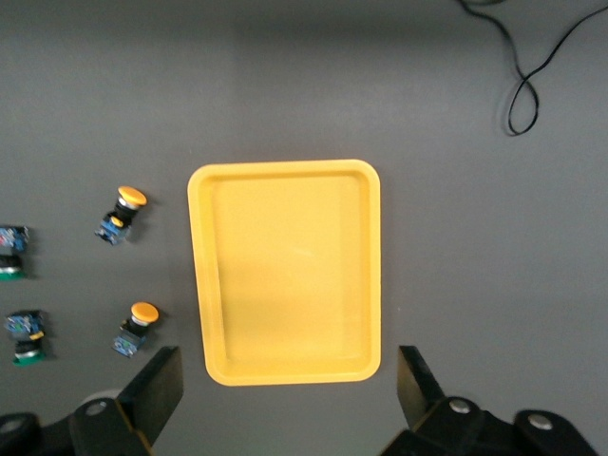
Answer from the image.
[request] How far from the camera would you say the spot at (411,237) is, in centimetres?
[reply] about 54.8cm
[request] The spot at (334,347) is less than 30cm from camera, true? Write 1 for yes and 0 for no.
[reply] 0
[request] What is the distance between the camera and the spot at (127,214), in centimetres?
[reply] about 51.9cm
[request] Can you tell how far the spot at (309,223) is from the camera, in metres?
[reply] about 0.540m
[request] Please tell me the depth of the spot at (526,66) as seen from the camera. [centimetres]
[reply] about 50.4cm
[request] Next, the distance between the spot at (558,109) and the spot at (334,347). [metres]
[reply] about 0.475m
